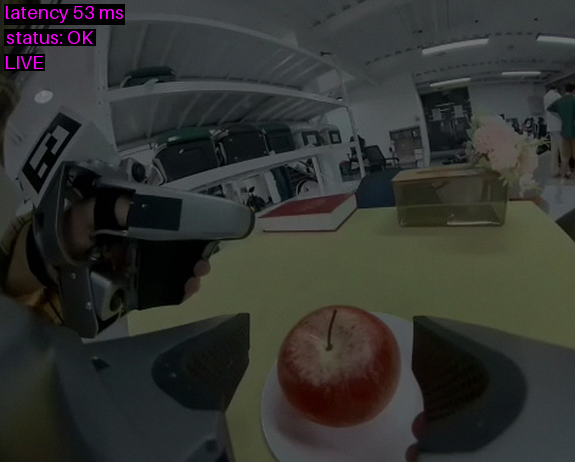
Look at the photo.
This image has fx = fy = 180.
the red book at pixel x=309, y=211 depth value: 0.490 m
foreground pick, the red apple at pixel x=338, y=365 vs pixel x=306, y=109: the red apple at pixel x=338, y=365
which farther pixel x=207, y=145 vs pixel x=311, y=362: pixel x=207, y=145
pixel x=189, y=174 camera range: 0.789 m
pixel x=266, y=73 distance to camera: 1.423 m
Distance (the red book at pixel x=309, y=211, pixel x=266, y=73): 1.703 m
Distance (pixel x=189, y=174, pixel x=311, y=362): 0.895 m
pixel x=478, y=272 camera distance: 0.154 m
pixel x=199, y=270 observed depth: 0.149 m
